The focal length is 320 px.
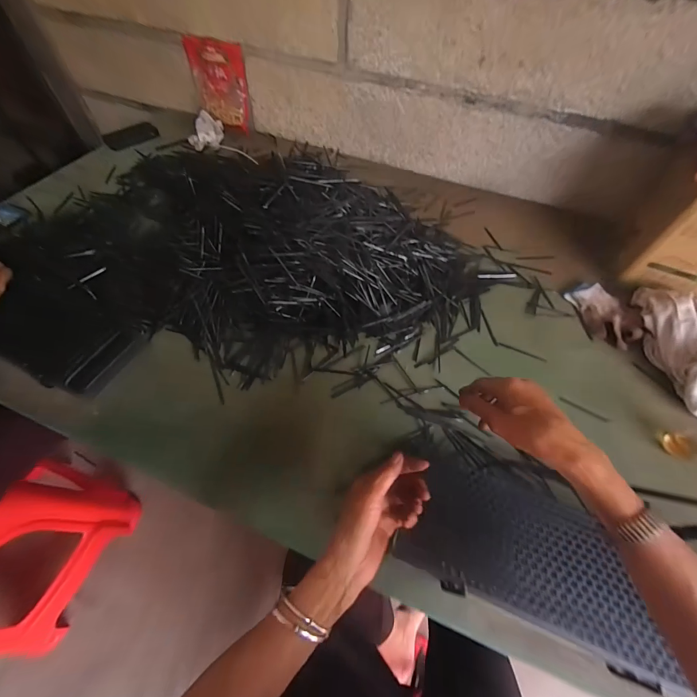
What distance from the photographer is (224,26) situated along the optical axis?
0.884m

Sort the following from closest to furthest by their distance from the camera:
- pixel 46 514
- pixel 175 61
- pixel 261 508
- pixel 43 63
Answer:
pixel 261 508 → pixel 46 514 → pixel 175 61 → pixel 43 63

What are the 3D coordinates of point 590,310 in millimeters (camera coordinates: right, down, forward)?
(540, -85, 719)

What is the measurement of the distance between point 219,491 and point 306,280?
434 mm

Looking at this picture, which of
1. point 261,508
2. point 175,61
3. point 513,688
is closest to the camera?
point 513,688

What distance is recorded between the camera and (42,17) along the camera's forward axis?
40.52 inches

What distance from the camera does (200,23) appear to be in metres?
0.893

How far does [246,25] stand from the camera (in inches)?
34.35

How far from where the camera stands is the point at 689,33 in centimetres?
61.8

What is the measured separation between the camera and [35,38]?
105.8 cm

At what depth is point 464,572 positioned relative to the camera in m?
0.476

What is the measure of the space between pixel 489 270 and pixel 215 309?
2.058 feet

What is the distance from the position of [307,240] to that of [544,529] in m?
0.578

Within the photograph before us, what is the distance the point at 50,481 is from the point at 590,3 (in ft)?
4.973

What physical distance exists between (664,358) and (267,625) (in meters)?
0.820

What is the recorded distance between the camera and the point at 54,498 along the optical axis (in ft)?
2.495

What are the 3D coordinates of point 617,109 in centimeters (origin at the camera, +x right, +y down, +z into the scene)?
(63.4, -56.2, 75.9)

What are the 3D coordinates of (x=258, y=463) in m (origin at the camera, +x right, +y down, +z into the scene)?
(-0.181, 0.231, 0.647)

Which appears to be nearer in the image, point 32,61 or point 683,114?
point 683,114

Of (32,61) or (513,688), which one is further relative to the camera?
(32,61)

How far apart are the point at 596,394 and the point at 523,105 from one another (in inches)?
28.35

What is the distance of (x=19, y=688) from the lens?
79.0cm

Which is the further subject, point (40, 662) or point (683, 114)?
point (40, 662)
